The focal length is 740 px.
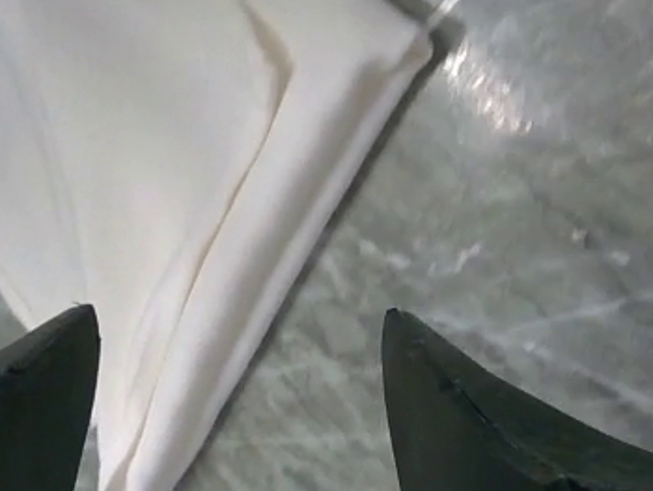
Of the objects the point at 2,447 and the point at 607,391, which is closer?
the point at 2,447

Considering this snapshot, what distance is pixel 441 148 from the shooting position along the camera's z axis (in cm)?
21.2

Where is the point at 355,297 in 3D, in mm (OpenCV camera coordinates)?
(9, 17, 244)

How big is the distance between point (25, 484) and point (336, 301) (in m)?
0.153

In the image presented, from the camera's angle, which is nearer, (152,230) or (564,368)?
(564,368)

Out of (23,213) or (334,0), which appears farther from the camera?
(23,213)

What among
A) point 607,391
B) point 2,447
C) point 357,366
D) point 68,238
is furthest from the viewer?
point 68,238

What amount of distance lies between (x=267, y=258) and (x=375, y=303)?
0.125ft

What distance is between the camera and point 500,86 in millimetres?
197

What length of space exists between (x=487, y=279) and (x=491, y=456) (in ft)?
0.449

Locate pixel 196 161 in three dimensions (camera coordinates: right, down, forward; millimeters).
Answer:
(-47, -30, 260)

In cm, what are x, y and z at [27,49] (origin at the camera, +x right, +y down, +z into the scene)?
(-12.9, -8.5, 30.4)

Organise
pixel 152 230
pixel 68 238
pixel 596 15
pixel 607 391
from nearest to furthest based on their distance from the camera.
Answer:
pixel 596 15 < pixel 607 391 < pixel 152 230 < pixel 68 238

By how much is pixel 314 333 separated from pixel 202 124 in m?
0.083

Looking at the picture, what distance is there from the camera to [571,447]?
8.2 centimetres

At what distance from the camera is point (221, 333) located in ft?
0.853

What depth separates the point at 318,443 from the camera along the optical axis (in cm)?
27.2

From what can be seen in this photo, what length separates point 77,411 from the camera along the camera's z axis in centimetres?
13.3

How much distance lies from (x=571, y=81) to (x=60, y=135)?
21.2 centimetres

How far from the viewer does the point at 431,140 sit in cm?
21.3

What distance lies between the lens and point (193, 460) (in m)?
0.320

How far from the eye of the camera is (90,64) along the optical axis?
28.2cm
